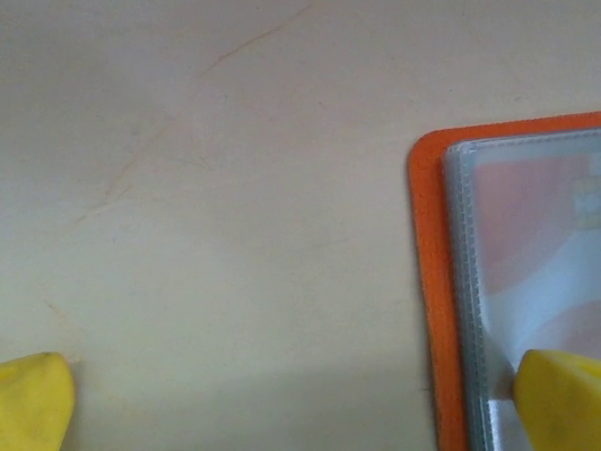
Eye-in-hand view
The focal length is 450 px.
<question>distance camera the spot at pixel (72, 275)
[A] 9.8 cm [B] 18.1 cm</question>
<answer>A</answer>
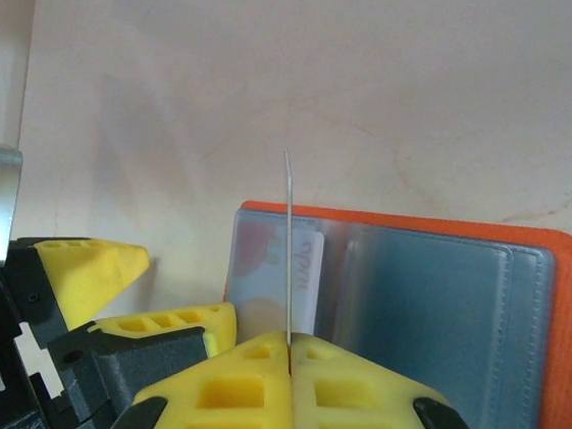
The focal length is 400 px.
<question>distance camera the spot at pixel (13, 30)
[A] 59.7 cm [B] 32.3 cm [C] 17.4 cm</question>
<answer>A</answer>
